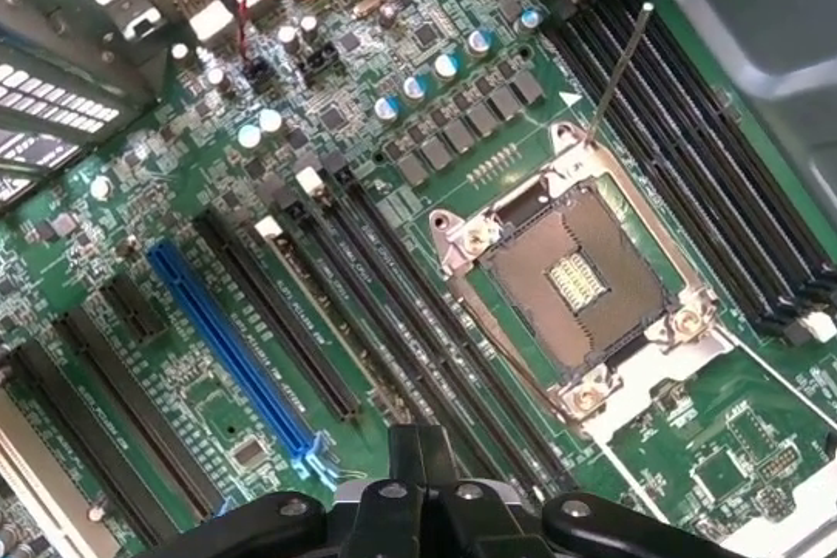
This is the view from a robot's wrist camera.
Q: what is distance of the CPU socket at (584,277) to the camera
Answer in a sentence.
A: From the viewpoint of this photo, the CPU socket at (584,277) is 8.9 in away.
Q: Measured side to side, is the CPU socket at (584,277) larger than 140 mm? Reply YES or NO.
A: NO
